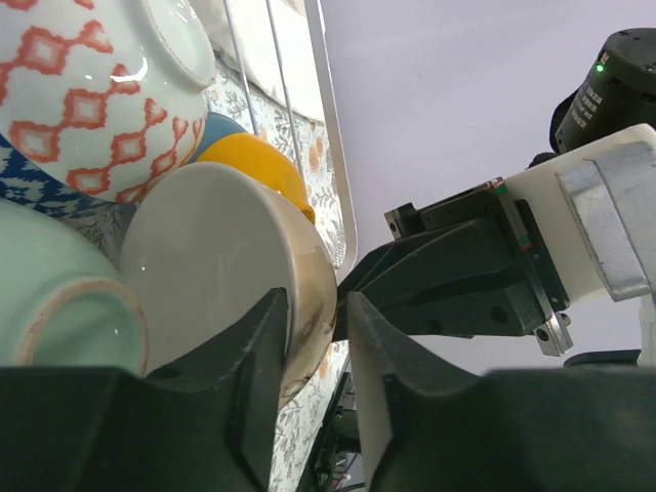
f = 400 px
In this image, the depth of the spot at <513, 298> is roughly 158 mm.
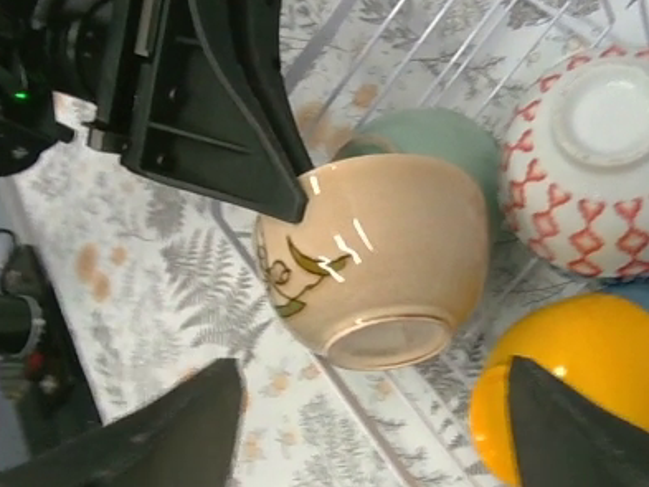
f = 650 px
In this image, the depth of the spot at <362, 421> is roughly 435 mm.
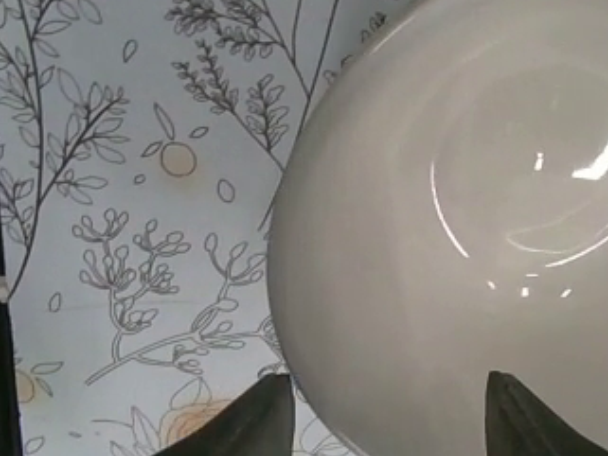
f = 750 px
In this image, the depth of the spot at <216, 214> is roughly 198 mm.
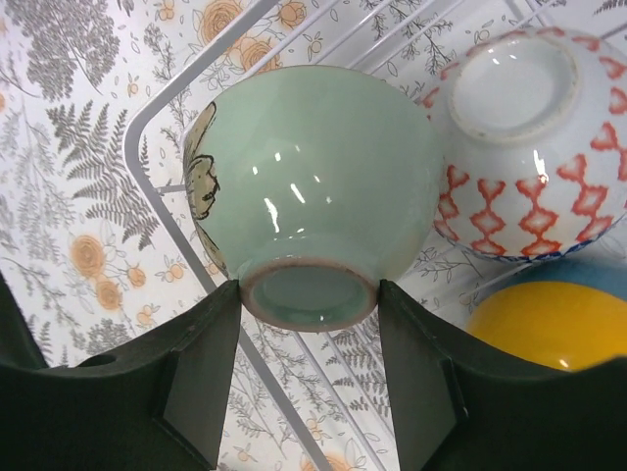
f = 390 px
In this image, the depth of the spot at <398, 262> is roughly 147 mm.
